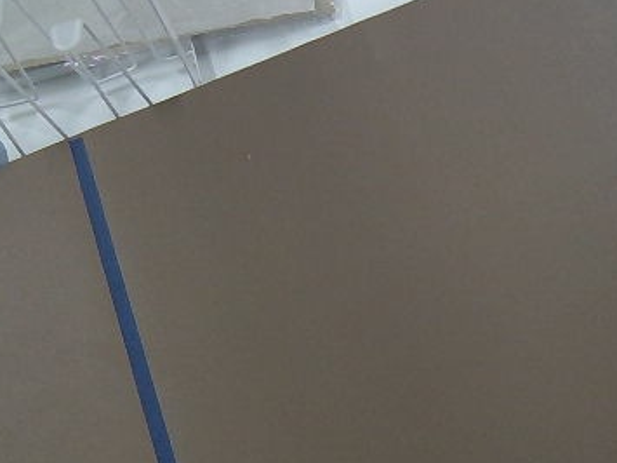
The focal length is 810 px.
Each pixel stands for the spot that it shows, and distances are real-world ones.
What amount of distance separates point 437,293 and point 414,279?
0.016 meters

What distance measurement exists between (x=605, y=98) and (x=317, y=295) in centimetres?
21.9

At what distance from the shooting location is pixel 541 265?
0.470 meters

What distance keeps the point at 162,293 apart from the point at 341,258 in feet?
0.372

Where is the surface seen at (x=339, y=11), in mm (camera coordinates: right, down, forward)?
(26, -178, 677)

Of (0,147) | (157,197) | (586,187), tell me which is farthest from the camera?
(0,147)

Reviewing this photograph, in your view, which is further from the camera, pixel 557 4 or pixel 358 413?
pixel 557 4

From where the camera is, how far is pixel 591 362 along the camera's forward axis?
1.447ft

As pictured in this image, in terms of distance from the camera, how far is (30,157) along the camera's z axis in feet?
1.855

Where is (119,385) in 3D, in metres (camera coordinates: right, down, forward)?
(-0.114, 0.093, 0.488)

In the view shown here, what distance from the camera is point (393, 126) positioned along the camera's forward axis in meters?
0.526

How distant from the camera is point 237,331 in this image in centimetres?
48.8

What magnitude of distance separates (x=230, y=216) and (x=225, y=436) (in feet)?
0.458

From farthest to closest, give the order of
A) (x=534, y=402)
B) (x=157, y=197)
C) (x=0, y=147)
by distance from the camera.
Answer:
(x=0, y=147)
(x=157, y=197)
(x=534, y=402)

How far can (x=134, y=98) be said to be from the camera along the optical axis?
68.1cm

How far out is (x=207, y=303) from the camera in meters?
0.499

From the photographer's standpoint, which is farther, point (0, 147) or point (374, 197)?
point (0, 147)

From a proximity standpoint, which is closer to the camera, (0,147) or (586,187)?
(586,187)

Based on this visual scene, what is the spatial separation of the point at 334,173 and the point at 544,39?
6.46 inches

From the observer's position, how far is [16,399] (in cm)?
49.6

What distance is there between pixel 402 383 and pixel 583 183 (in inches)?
6.50

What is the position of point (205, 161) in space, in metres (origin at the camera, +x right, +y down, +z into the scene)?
(-0.067, -0.045, 0.541)

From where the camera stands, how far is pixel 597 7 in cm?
53.5
